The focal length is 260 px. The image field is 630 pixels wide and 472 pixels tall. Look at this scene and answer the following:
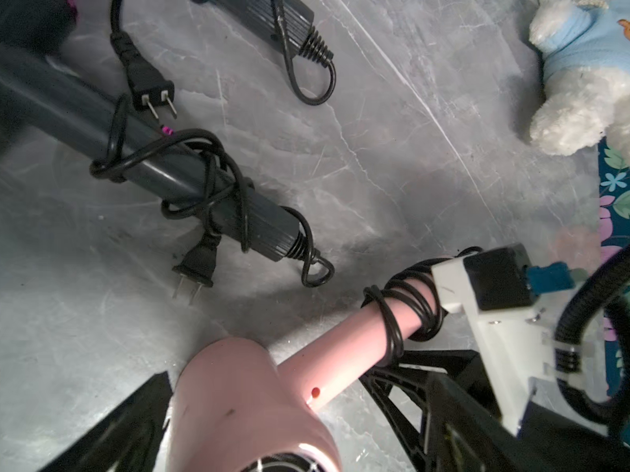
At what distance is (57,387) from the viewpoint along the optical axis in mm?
147

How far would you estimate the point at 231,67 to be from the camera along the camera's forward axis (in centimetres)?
20.2

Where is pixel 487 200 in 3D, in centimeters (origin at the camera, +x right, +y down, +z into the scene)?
(21.5, -4.1, 34.0)

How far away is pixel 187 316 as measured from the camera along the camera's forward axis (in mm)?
180

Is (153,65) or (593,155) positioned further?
(593,155)

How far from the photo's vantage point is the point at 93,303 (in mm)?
156

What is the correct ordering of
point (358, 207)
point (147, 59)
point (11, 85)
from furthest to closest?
point (358, 207), point (147, 59), point (11, 85)

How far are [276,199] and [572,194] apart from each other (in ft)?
1.64

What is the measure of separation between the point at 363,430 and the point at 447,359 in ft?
0.37

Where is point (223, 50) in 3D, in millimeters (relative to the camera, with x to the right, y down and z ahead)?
(-71, -133, 200)

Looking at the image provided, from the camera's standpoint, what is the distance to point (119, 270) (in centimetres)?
16.3

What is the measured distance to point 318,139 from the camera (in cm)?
23.4

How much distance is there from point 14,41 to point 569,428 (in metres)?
0.31

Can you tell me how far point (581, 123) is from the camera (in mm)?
315

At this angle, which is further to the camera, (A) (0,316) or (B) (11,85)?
(A) (0,316)

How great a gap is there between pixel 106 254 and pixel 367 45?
0.930 feet

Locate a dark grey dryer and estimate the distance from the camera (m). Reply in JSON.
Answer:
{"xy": [61, 106], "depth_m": 0.121}

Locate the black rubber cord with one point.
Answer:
[393, 331]

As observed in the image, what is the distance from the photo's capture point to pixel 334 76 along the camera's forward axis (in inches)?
9.20
